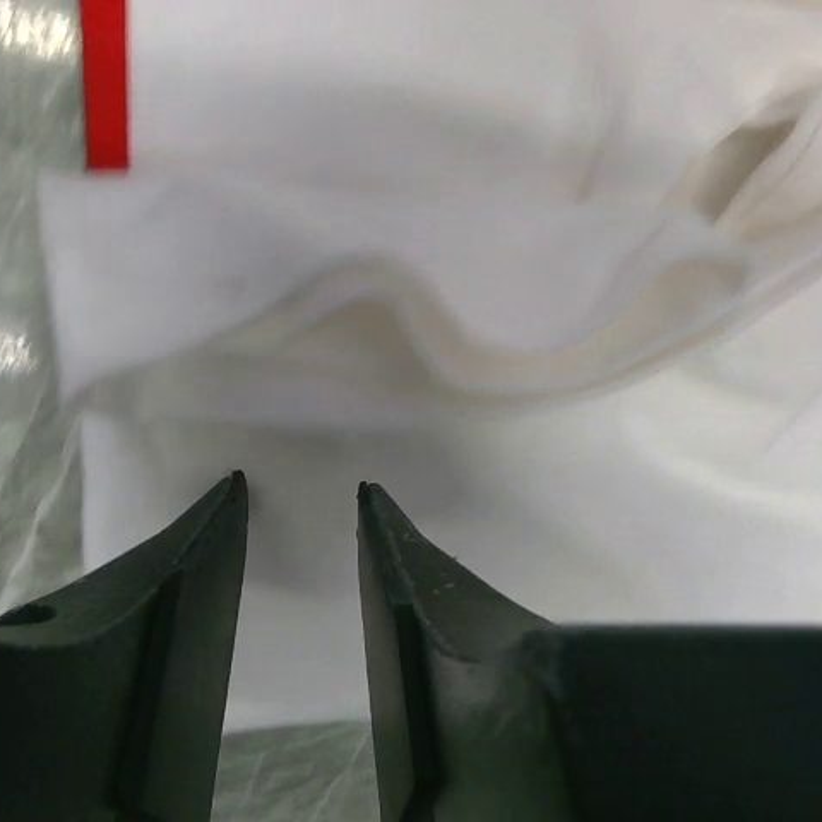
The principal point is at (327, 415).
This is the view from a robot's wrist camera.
**Please provide the x, y, z coordinates, in inches, of the red strip in a frame centered at the closed fingertips of the gripper and aligned with the camera (x right, y up, z backward).**
[-1.5, 3.1, 0.8]

